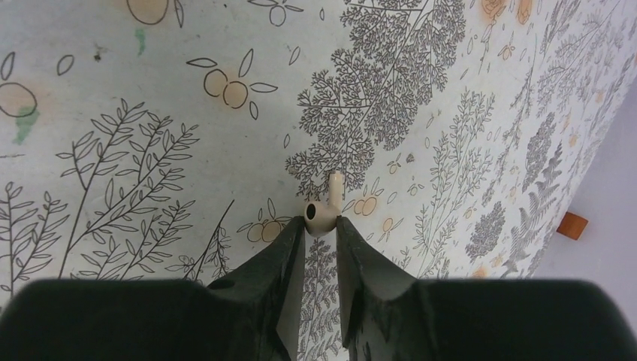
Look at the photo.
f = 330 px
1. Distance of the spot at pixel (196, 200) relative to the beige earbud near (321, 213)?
0.052 metres
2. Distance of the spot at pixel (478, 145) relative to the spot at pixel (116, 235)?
0.220 metres
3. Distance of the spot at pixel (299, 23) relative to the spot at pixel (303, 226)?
0.079 metres
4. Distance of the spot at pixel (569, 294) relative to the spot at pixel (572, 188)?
0.476 metres
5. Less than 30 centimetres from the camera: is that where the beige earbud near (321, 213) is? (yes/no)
yes
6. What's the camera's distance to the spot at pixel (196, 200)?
0.119 metres
